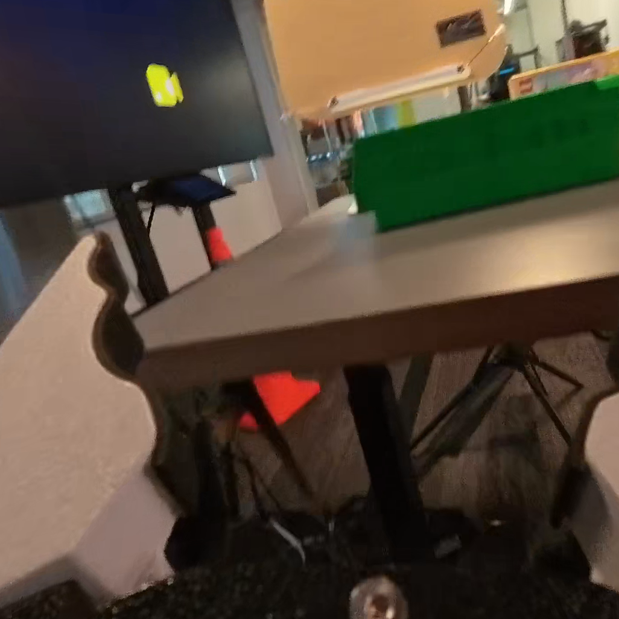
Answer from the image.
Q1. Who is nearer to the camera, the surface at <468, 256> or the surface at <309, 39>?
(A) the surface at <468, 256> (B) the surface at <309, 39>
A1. (A) the surface at <468, 256>

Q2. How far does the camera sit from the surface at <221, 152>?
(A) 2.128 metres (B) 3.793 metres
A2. (A) 2.128 metres

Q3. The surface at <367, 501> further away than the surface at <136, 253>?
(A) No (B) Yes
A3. (A) No

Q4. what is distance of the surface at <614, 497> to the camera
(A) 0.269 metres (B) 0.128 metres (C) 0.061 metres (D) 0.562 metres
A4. (C) 0.061 metres

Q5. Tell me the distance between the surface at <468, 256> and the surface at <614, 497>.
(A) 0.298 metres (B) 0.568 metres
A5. (A) 0.298 metres

